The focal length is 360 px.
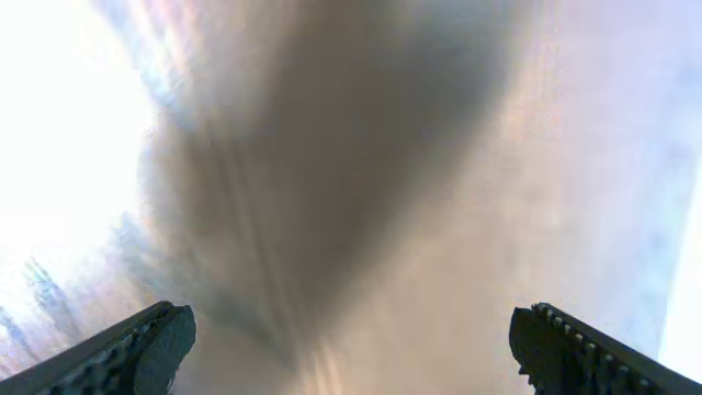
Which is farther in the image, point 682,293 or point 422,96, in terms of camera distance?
point 682,293

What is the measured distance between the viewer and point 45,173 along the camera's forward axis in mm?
128

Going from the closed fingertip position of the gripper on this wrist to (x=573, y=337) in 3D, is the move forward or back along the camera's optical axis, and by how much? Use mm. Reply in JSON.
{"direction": "back", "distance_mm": 18}

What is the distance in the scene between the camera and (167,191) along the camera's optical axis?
14.9 cm

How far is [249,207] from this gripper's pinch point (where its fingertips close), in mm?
93

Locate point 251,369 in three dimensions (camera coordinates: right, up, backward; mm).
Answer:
(-57, -96, -198)

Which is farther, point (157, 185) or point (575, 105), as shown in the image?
point (575, 105)

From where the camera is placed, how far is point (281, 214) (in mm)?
178

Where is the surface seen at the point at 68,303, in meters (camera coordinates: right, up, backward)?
(-0.117, -0.043, -0.144)

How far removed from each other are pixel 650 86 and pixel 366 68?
11.45 inches

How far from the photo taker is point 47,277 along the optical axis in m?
0.138

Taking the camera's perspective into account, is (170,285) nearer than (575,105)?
Yes

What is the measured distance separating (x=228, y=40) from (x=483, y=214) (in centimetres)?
19.5

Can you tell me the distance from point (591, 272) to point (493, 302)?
15.4cm

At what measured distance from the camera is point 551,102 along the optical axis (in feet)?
0.826

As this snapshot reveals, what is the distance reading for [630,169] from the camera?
0.340 m

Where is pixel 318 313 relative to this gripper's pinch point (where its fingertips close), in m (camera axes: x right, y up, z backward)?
(-0.020, -0.034, -0.113)

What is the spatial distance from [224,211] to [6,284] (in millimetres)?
82

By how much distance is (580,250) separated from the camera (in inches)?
13.47

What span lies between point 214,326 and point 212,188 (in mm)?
73

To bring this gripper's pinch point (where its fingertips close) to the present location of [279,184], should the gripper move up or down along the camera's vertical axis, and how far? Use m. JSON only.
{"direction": "up", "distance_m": 0.040}

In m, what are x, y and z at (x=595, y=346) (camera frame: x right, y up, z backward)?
(0.049, -0.030, -0.072)

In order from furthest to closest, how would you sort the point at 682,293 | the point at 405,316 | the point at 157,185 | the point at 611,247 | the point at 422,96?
the point at 682,293 → the point at 611,247 → the point at 405,316 → the point at 422,96 → the point at 157,185

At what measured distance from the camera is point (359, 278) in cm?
21.5

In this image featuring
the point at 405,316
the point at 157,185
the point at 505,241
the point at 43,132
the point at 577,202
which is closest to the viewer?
the point at 43,132

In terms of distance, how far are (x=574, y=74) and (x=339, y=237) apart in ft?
0.684

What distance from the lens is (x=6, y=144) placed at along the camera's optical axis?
120 millimetres
